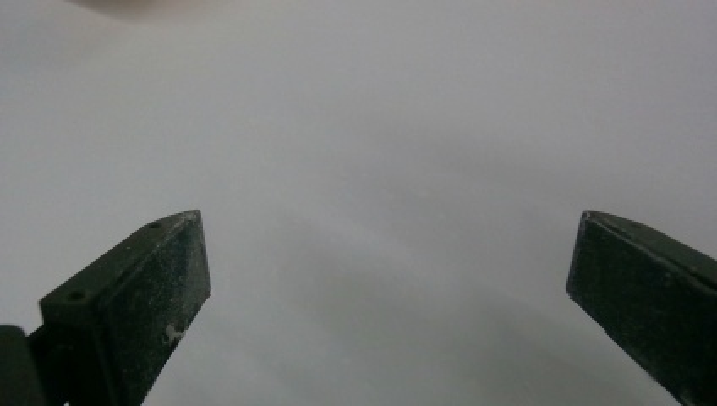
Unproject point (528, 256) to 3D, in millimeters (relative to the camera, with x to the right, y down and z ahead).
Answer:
(57, 18, 122)

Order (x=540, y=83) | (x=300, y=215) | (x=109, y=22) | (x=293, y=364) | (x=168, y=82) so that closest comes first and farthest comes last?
(x=293, y=364)
(x=300, y=215)
(x=540, y=83)
(x=168, y=82)
(x=109, y=22)

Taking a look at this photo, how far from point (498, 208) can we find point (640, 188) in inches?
2.01

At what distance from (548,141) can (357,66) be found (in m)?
0.093

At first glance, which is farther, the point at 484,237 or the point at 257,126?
the point at 257,126

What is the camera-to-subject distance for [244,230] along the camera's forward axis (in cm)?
13.8

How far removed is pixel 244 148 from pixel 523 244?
4.62 inches

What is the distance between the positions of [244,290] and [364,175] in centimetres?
6.1

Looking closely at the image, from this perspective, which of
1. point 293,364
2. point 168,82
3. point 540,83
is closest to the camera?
point 293,364

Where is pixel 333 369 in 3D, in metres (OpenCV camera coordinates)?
(-0.007, 0.050, 0.110)

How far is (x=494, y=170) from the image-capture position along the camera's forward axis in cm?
14.0

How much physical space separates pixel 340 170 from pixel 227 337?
7.3cm

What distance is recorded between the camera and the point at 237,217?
14.1 centimetres

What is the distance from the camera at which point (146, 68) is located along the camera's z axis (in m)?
0.197

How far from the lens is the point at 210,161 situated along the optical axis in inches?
6.20

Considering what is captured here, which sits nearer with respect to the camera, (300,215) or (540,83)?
(300,215)

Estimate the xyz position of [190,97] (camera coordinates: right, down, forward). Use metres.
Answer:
(-0.083, -0.052, 0.181)

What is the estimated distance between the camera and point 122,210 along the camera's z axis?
5.89 inches

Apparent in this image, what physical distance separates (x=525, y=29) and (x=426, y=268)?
134mm

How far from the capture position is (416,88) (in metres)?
0.166

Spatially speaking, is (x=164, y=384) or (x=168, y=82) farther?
(x=168, y=82)

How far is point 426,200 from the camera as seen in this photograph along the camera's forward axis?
0.136 metres

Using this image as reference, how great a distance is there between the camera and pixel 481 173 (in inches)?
5.50
